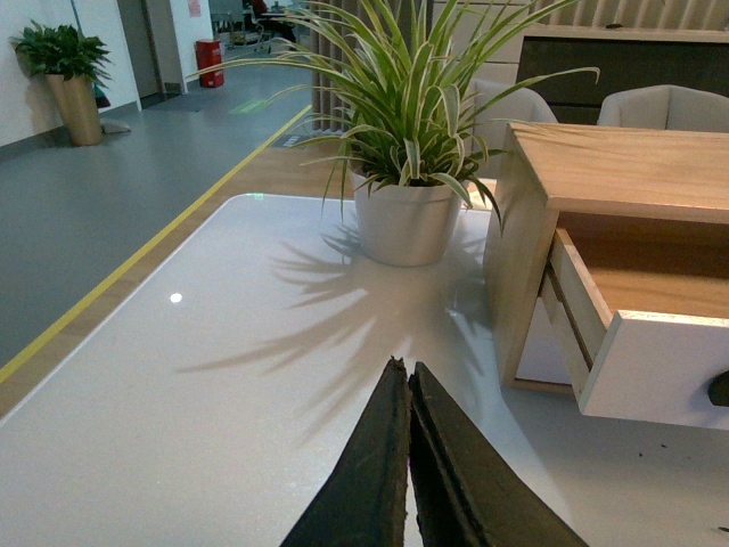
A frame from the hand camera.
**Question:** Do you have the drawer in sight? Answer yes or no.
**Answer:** yes

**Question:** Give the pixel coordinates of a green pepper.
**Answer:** I can't spot any green pepper.

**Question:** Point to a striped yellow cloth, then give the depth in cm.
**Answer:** There isn't a striped yellow cloth in this view.

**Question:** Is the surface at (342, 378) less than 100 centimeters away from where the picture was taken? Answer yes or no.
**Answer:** yes

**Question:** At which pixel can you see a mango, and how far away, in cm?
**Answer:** There isn't a mango in this view.

